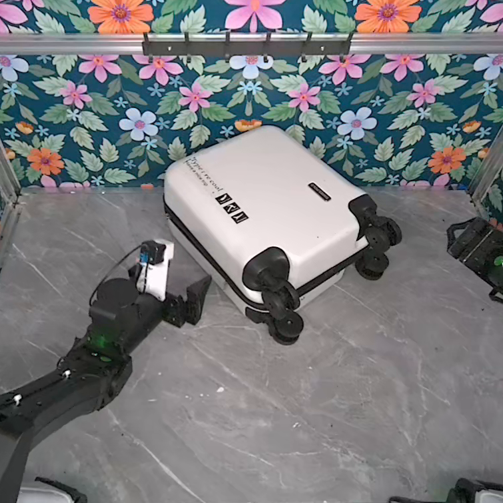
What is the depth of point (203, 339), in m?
0.964
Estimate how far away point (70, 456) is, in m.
0.831
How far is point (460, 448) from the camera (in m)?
0.838
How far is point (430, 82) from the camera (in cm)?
103.3
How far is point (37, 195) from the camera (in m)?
1.232
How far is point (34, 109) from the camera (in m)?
1.072
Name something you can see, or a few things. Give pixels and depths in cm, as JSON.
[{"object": "white hard-shell suitcase", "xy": [266, 212], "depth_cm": 90.1}]
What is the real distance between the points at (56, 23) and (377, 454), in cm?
97.5
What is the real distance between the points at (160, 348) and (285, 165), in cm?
44.4
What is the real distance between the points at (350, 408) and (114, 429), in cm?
42.4
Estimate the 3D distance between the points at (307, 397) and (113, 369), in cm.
40.5
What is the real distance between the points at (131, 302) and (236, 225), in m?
0.289
